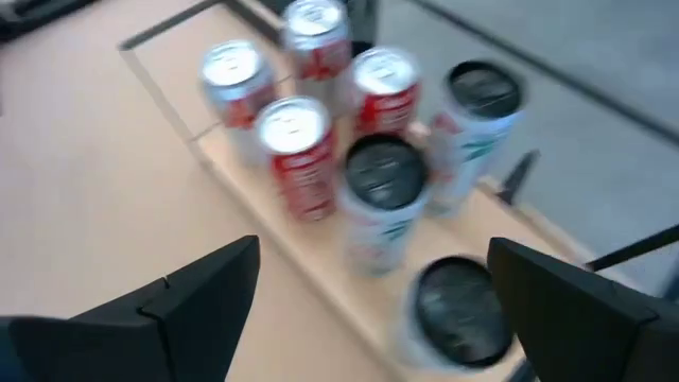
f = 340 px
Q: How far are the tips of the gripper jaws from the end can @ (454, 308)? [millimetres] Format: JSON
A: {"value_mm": 88}
